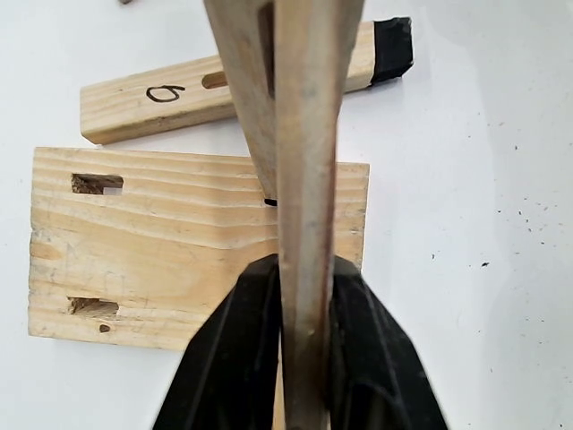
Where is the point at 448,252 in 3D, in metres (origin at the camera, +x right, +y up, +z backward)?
(0.106, -0.011, -0.187)

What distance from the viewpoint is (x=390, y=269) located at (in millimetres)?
188

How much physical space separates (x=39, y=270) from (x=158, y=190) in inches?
3.14

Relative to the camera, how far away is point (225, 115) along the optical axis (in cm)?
17.3

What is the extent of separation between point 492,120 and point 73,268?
278mm

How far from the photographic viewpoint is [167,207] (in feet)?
0.488

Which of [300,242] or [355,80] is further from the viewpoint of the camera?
[355,80]

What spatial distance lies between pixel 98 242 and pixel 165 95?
3.72 inches

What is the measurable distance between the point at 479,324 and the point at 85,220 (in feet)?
0.837

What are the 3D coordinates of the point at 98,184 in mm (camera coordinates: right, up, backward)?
(-113, 30, -157)

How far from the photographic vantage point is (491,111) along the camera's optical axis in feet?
0.612

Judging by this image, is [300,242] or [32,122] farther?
[32,122]

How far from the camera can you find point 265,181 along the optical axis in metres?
0.117

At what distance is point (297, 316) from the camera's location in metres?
0.065

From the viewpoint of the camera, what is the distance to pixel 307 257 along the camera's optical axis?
0.061 meters

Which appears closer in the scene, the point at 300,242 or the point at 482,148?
the point at 300,242

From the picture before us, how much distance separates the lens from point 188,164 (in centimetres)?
14.9

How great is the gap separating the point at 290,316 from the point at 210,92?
0.500ft

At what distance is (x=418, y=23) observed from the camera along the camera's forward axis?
0.185m

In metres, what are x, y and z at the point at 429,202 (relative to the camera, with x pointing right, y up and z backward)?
(0.093, 0.022, -0.187)
